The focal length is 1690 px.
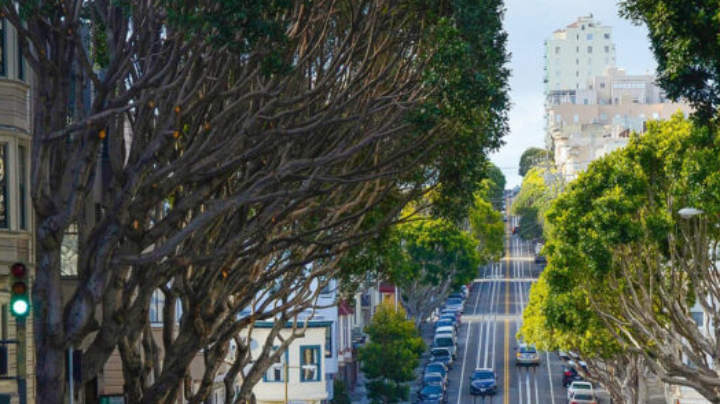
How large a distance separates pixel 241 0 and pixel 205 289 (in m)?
11.7

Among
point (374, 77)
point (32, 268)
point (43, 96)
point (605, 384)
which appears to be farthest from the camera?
point (605, 384)

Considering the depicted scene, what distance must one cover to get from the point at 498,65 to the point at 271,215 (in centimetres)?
591

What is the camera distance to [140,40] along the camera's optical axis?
94.9 ft

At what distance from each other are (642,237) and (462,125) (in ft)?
56.2

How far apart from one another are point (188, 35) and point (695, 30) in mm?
8200

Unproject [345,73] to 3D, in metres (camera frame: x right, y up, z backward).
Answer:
(-0.29, 2.67, -35.33)

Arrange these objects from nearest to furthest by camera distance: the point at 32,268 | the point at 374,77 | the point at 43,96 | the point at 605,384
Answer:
the point at 43,96
the point at 374,77
the point at 32,268
the point at 605,384

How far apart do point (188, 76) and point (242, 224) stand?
6.36 metres

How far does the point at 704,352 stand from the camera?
163ft

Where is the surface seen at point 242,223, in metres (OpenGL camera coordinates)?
(-2.46, -0.45, -35.66)

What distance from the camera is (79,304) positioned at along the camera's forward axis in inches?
1145

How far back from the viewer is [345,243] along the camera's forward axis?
40.0 meters

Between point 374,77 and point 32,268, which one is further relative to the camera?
point 32,268

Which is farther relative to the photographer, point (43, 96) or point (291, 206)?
point (291, 206)

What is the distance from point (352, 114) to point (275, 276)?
21.0 ft

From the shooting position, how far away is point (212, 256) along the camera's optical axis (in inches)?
1277

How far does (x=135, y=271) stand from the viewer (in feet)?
107

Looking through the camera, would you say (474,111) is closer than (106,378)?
Yes

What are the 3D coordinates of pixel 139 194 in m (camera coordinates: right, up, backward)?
(-3.91, 0.13, -30.32)

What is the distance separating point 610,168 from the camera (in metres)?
53.2

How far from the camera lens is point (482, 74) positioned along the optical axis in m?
33.3

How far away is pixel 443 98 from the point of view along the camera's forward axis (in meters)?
33.2
